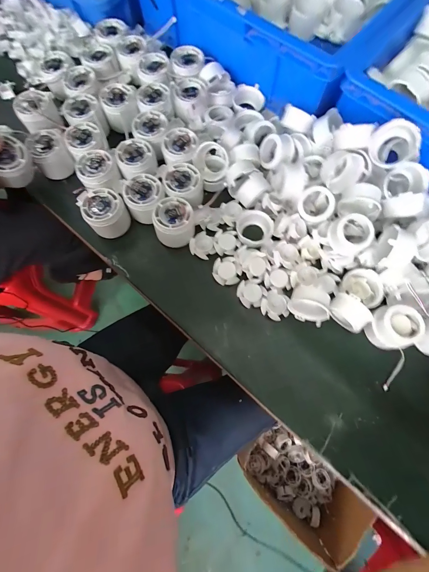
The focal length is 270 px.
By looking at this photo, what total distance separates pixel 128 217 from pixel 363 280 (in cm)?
35.8

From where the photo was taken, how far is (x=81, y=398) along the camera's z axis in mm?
249

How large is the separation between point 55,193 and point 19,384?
33.6cm

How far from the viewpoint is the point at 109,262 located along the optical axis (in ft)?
1.38

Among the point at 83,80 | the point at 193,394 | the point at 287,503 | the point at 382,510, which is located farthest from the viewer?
the point at 287,503

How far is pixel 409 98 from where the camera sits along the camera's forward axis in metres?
0.34

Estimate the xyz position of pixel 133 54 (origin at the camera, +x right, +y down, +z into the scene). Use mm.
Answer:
(-138, -395, 467)

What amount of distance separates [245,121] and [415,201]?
11.45 inches

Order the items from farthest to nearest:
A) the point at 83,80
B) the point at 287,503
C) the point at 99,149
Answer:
the point at 287,503 → the point at 83,80 → the point at 99,149

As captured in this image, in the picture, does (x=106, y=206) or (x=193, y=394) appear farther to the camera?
(x=193, y=394)

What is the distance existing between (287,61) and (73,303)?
3.126 feet

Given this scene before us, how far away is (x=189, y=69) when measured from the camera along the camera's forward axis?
46.6cm

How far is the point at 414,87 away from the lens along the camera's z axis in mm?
335

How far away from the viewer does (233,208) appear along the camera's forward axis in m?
0.44

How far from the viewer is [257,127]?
0.43 m

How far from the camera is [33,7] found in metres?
0.53

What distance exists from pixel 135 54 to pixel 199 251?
36.8 cm

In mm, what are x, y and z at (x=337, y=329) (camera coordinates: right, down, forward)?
(186, 66, 414)

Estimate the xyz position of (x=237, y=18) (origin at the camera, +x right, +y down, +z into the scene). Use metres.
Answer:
(0.033, -0.379, 0.388)

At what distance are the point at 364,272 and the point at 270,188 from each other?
0.618 feet

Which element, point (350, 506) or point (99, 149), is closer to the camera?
point (99, 149)

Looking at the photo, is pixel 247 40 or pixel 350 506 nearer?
pixel 247 40

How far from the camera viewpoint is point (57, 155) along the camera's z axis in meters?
0.41
